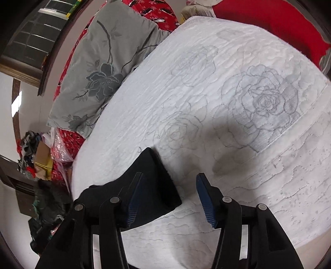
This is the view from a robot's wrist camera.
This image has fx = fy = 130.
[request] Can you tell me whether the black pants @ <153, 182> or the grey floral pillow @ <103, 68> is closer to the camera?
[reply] black pants
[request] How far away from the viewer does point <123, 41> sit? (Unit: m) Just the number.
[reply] 0.287
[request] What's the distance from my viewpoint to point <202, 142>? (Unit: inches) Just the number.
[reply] 5.8
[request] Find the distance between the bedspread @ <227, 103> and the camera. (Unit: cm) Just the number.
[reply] 13.7
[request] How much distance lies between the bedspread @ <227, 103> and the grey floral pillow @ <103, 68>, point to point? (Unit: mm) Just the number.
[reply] 419
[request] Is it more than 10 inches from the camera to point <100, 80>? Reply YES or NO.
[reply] YES
